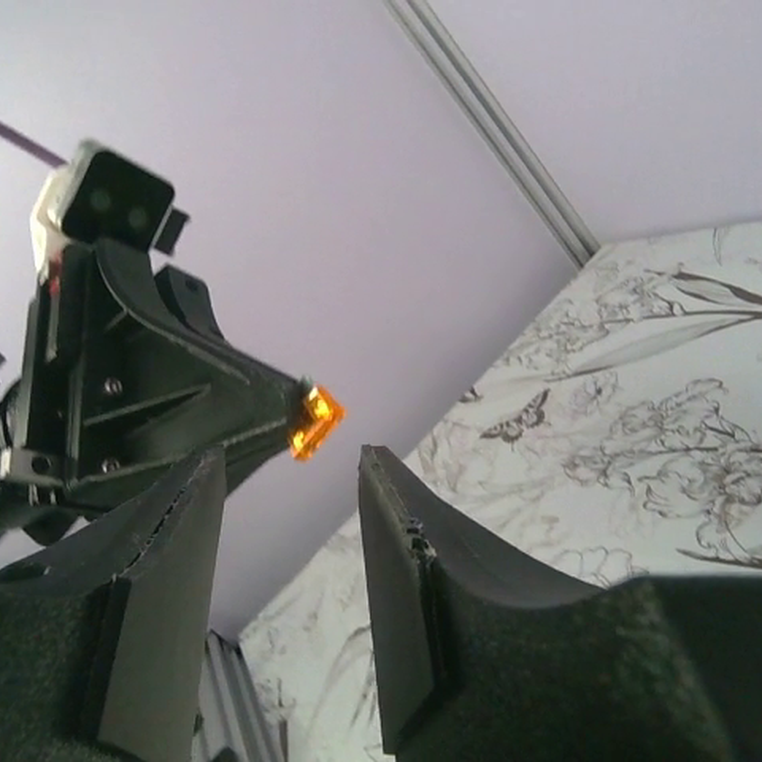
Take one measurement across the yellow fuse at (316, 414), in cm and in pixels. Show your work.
True size ≈ 1.8 cm
Edge pixels: (291, 445), (332, 397)
Size in the image = √((332 − 291)² + (445 − 397)²) = 63 px
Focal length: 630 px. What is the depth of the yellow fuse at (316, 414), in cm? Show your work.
Depth = focal length × true size ÷ size in the image = 630 × 1.8 ÷ 63 = 18.0 cm
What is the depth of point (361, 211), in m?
0.782
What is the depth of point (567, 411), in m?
0.630
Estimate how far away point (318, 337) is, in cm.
78.4
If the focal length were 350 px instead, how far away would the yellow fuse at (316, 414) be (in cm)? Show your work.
Depth = focal length × true size ÷ size in the image = 350 × 1.8 ÷ 63 = 10.0 cm
